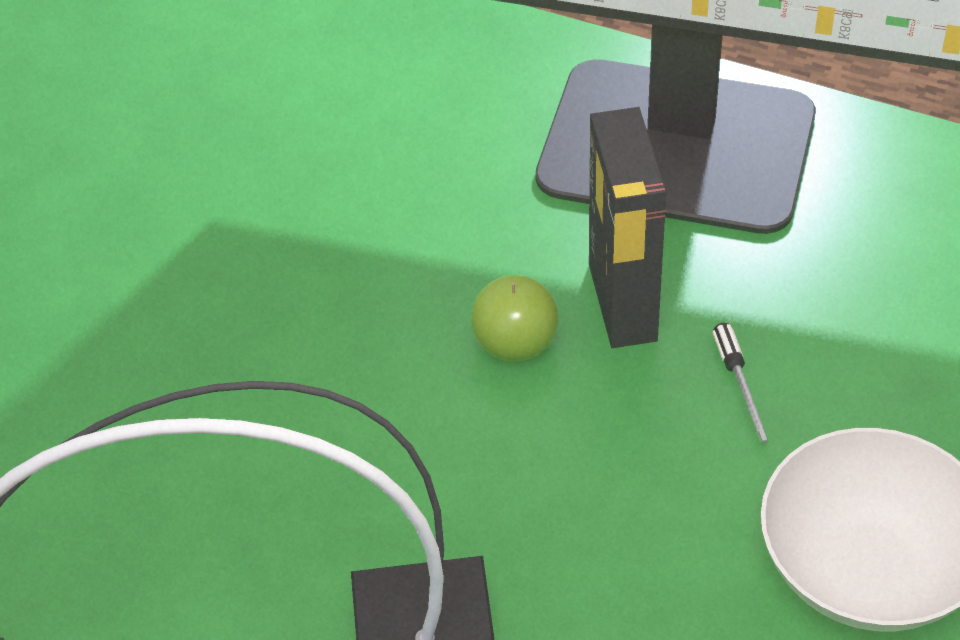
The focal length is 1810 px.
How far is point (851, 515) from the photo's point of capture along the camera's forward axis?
1.310 meters

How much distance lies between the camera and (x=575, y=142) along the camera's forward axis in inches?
61.26

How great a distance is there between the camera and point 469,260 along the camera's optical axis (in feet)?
4.882

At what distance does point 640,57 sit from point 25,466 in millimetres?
780

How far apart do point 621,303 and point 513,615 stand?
259 millimetres

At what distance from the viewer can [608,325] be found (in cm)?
141.8

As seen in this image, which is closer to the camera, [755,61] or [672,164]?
[672,164]

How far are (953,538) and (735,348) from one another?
22.6cm

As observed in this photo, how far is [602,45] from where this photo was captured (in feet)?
5.406

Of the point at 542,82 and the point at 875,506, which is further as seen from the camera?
the point at 542,82

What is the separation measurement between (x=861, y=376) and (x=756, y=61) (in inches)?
48.23

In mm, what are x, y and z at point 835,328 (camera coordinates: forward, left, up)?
(1427, -281, -7)

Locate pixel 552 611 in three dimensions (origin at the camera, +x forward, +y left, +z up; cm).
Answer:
(127.5, -5.1, -20.6)

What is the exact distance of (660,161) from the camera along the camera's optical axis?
1.538m

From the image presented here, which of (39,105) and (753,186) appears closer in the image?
(753,186)

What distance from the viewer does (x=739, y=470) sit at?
134.5 cm

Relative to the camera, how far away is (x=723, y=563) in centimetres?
129.5
